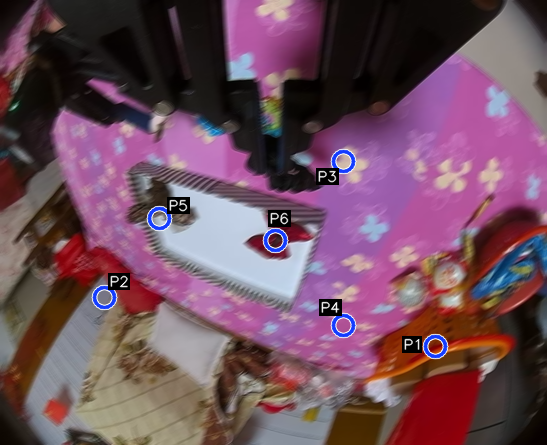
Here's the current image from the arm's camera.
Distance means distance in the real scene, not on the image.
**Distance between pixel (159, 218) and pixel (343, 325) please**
roughly 0.468 metres

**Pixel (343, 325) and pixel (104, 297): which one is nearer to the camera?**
pixel (343, 325)

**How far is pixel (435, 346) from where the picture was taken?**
roughly 0.218 metres

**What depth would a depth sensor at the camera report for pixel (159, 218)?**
roughly 0.412 metres

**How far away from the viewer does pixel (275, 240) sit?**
roughly 0.294 metres

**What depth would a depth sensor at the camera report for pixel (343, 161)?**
roughly 0.219 metres

